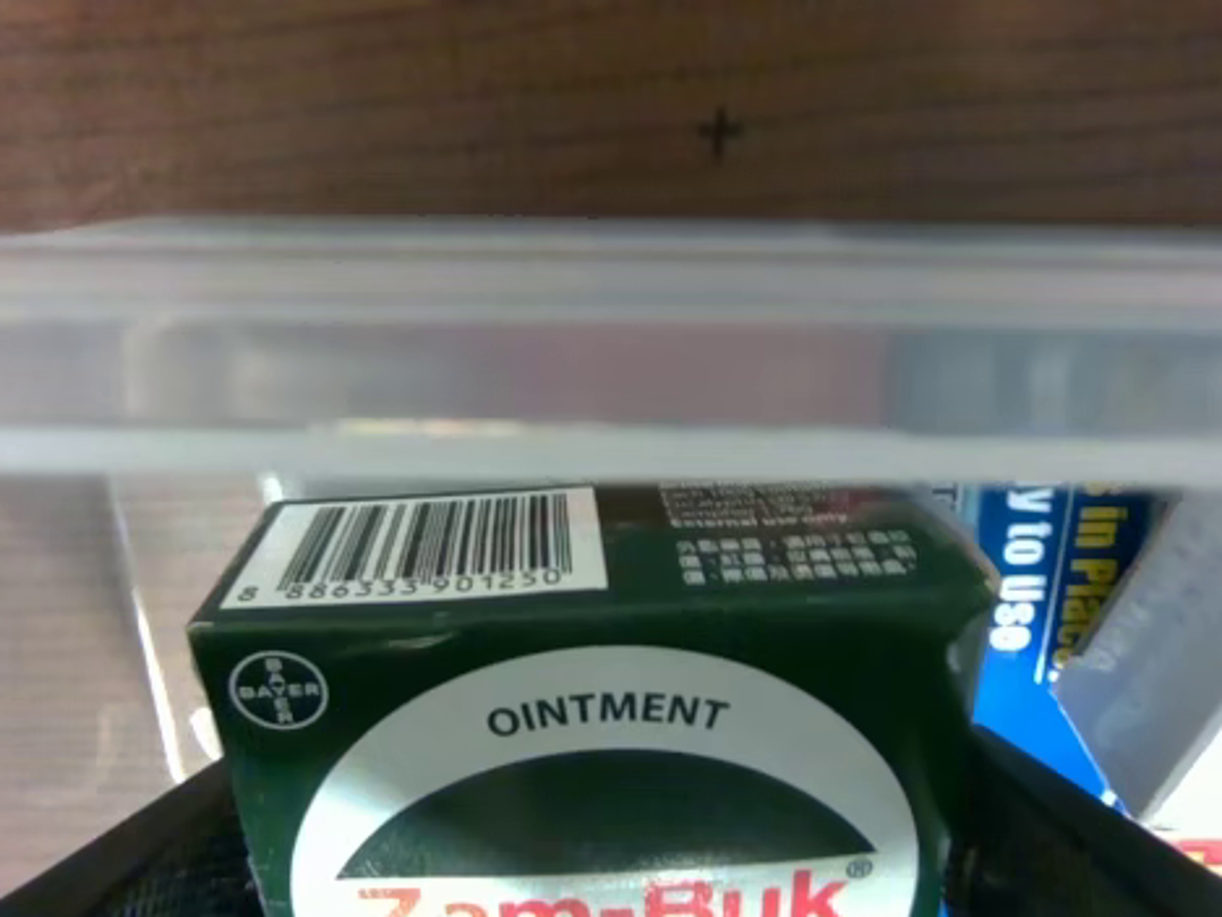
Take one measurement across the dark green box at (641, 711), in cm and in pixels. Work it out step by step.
Physical size ≈ 6.2 cm
Endpoints: (215, 711), (967, 711)
Apparent size = 967 − 215 = 752 px
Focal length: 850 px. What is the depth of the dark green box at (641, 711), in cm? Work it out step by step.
Depth = focal length × physical size / apparent size = 850 × 6.2 / 752 = 7.0 cm
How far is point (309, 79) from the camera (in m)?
0.111
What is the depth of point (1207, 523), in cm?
8.8
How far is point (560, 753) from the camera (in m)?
0.070
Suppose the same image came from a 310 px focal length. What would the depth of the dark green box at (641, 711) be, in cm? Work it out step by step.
Depth = focal length × physical size / apparent size = 310 × 6.2 / 752 = 2.6 cm
